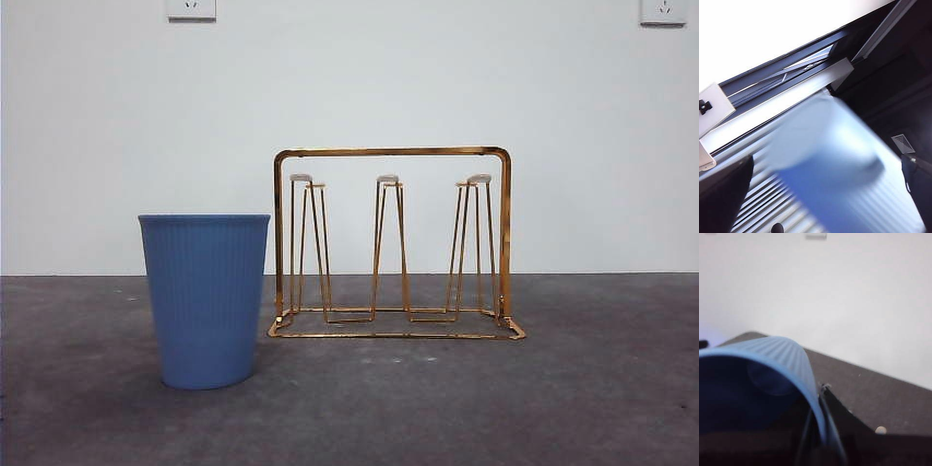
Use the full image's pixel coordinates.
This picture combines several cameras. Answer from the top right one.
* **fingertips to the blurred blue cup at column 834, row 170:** 2 centimeters
